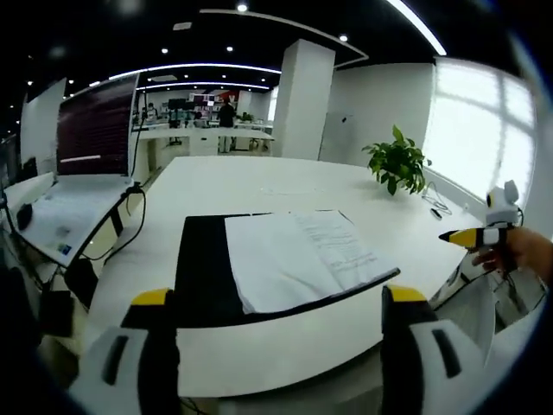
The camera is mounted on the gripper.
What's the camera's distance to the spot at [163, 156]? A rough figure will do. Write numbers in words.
Three hundred forty-seven centimetres

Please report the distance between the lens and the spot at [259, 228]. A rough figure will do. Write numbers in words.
Forty-six centimetres

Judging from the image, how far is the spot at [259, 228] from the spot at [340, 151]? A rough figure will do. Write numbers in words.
Three hundred forty-nine centimetres

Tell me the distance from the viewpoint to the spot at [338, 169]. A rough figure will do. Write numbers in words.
One hundred twenty centimetres

